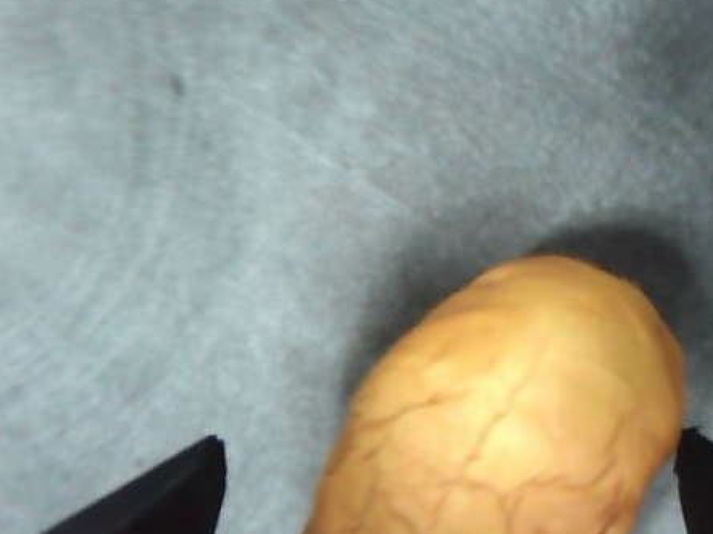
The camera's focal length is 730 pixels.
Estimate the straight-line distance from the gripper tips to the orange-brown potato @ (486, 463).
0.8 in
